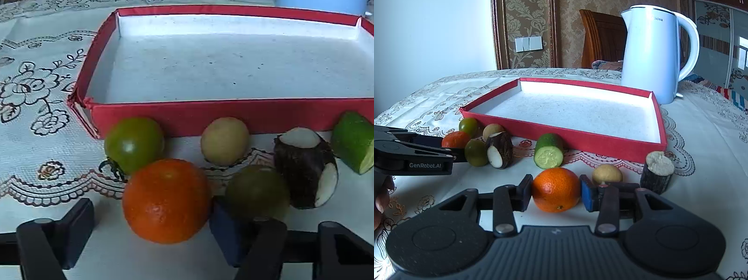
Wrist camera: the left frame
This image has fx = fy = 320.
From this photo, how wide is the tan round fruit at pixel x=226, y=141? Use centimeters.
About 3.0 centimeters

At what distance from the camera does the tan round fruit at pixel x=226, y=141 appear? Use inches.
About 7.0 inches

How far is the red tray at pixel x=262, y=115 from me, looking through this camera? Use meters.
About 0.197 meters

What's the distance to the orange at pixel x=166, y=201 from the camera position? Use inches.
About 5.4 inches

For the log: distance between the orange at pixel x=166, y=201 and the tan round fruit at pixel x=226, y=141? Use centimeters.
About 6.1 centimeters

